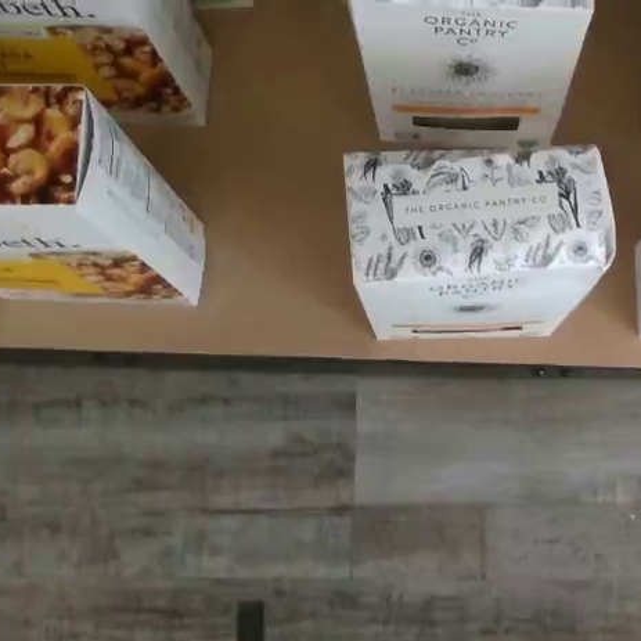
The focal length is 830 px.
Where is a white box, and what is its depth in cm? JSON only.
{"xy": [478, 242], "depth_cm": 38.6}
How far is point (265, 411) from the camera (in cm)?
63.1
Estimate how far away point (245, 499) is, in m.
0.619
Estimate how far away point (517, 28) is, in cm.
43.2
